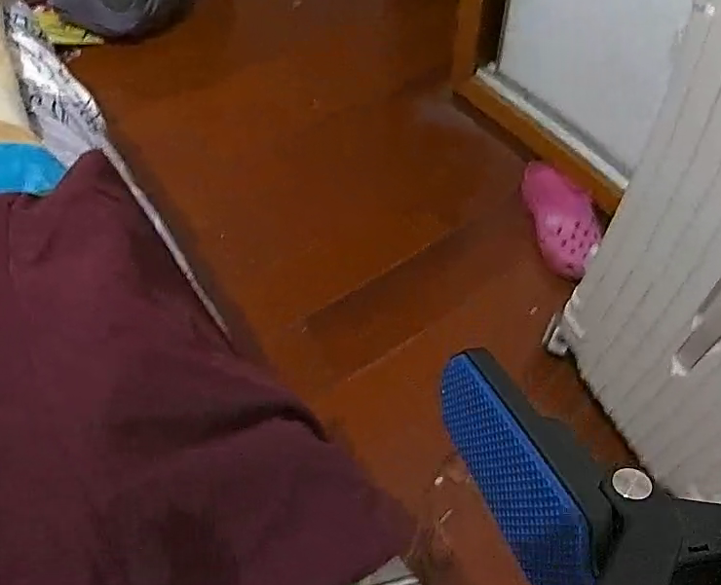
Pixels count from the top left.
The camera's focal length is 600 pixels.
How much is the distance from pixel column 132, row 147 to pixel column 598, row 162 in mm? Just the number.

874

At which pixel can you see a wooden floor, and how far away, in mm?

column 299, row 147, 1093 millimetres

